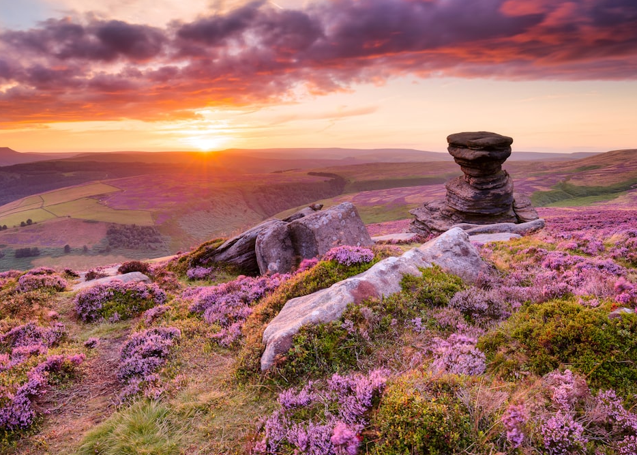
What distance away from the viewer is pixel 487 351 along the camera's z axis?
638cm

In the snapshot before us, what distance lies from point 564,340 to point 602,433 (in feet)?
6.15

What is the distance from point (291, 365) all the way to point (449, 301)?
14.8 feet

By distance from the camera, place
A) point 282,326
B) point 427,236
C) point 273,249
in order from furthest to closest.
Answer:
point 427,236 → point 273,249 → point 282,326

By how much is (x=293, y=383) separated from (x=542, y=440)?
165 inches

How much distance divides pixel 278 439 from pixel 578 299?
264 inches

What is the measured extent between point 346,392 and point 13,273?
2313 cm

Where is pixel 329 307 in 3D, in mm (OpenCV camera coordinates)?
(252, 1944, 7583)

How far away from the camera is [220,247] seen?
2096 cm

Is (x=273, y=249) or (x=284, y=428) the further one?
(x=273, y=249)

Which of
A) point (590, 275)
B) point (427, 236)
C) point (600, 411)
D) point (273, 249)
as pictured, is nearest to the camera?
point (600, 411)

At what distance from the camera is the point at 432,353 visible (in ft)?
20.9

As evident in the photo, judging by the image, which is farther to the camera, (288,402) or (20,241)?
(20,241)

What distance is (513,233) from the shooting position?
26.4 m

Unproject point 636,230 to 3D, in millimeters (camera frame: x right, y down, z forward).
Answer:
(18592, 186, 18665)

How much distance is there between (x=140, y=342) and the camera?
30.7 feet

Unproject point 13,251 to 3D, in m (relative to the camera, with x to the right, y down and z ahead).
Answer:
(-65.38, 5.21, 67.30)

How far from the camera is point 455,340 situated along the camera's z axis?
669cm

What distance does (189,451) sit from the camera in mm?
5259

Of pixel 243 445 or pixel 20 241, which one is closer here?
pixel 243 445

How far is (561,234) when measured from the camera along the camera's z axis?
70.9ft

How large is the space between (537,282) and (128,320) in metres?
14.6

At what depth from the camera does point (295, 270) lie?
1705cm
